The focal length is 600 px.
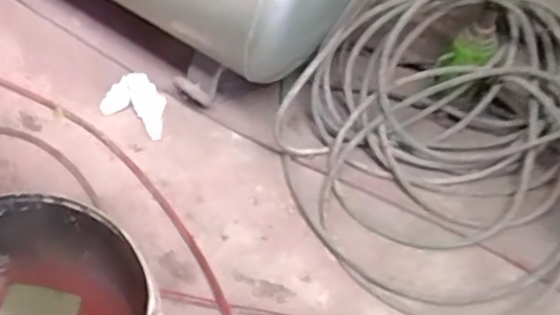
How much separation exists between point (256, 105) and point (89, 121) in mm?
353

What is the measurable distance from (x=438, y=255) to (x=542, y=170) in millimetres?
281

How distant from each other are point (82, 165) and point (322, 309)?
0.536m

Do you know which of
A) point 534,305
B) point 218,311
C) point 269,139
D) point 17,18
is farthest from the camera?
point 17,18

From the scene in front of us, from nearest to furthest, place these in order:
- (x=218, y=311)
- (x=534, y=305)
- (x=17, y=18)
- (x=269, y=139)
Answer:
(x=218, y=311), (x=534, y=305), (x=269, y=139), (x=17, y=18)

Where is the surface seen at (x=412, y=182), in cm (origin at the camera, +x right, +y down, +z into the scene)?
(24.6, 5.2, 125.0)

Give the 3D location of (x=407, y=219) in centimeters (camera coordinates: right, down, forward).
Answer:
(23.2, 12.1, 121.4)

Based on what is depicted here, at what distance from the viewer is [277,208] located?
1173mm

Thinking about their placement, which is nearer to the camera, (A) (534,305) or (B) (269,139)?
(A) (534,305)

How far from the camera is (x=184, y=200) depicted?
1.169 metres

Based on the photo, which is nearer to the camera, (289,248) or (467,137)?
(289,248)

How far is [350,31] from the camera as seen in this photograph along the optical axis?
1.331m

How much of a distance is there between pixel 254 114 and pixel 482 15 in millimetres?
456

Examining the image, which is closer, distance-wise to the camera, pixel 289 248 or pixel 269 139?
pixel 289 248

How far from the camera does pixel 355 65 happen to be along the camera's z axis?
128.9 cm

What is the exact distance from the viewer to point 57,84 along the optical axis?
127.7cm

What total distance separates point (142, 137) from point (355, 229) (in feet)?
1.494

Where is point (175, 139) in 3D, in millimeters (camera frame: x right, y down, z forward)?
(-220, -38, 1250)

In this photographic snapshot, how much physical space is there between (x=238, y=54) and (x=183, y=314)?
0.463 metres

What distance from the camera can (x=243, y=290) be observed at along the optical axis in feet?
3.430

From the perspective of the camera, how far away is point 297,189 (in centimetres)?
122.8

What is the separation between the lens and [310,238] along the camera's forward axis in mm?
1152

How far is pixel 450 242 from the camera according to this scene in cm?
117.3
